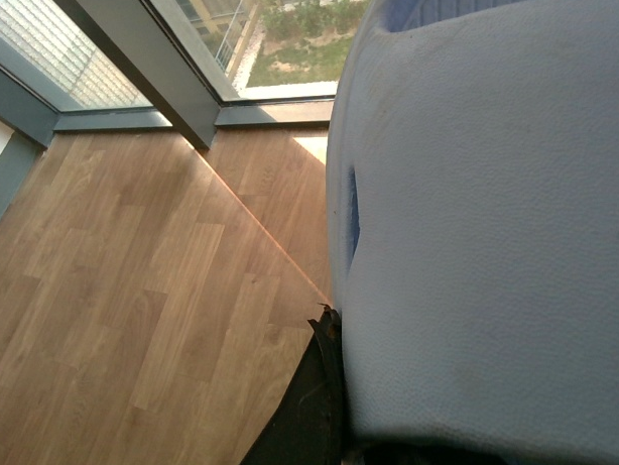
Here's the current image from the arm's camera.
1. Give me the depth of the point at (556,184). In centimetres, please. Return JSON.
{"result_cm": 6.1}
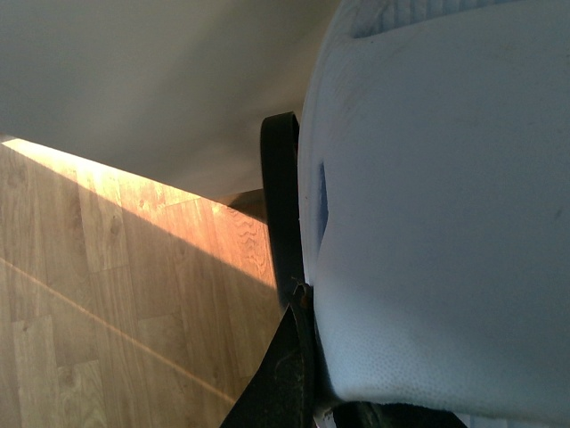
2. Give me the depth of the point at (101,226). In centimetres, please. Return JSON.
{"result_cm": 71.5}
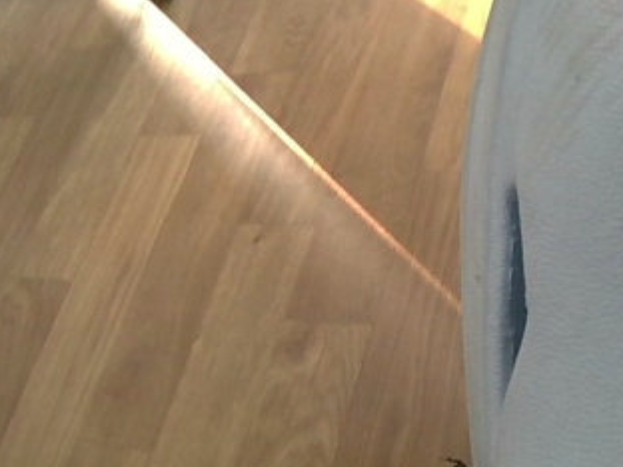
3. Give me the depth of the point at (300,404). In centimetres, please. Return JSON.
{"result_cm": 73.5}
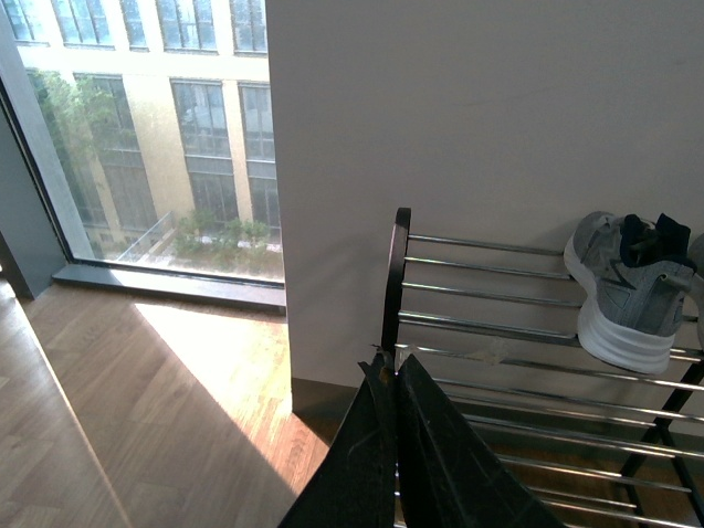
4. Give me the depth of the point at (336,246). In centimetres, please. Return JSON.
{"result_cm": 68.2}
